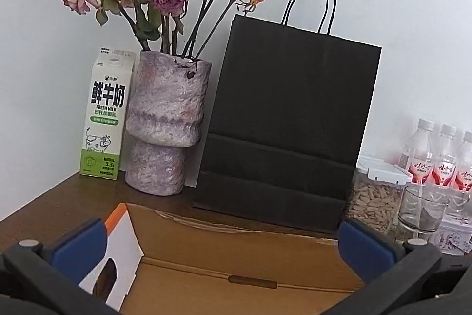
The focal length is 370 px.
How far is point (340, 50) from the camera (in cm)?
55.7
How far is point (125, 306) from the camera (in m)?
0.311
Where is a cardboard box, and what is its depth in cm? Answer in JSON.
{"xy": [176, 268], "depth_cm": 39.6}
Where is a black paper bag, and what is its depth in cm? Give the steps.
Location: (295, 92)
Opposite edges: (265, 221), (308, 30)
Size in pixels = sqrt((308 - 265)**2 + (221 - 30)**2) = 196 px
Actual size ~ 32.3 cm
Distance = focal length * actual size / size in pixels = 370 * 32.3 / 196 = 61.0 cm
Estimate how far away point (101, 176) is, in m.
0.632
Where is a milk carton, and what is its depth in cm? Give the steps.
Location: (110, 76)
Opposite edges: (96, 176), (115, 49)
Size in pixels = sqrt((115 - 96)**2 + (176 - 49)**2) = 128 px
Actual size ~ 22.9 cm
Distance = focal length * actual size / size in pixels = 370 * 22.9 / 128 = 66.2 cm
